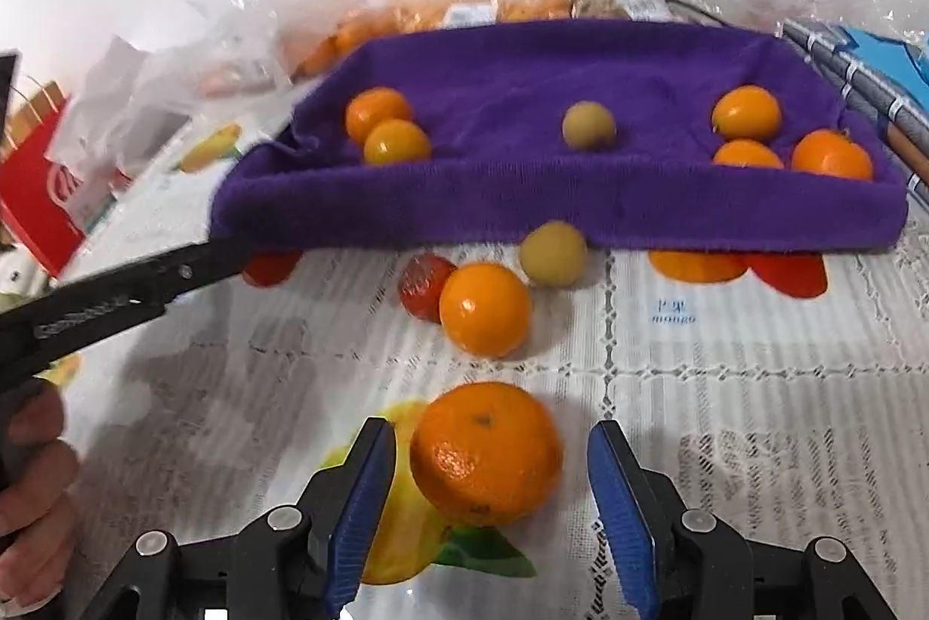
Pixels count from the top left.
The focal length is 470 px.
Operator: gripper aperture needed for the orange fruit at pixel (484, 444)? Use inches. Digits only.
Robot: 1.4
